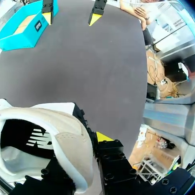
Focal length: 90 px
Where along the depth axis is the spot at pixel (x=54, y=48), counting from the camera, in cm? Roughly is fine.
33 centimetres.
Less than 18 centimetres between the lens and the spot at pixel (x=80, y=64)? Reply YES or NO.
NO.
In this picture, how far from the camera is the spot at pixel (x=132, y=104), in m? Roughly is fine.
0.41 metres.
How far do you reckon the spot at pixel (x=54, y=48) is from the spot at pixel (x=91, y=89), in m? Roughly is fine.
0.27 metres.
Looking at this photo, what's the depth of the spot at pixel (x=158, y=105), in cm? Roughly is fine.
64 centimetres.
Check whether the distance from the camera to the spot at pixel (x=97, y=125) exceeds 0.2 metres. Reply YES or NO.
YES.
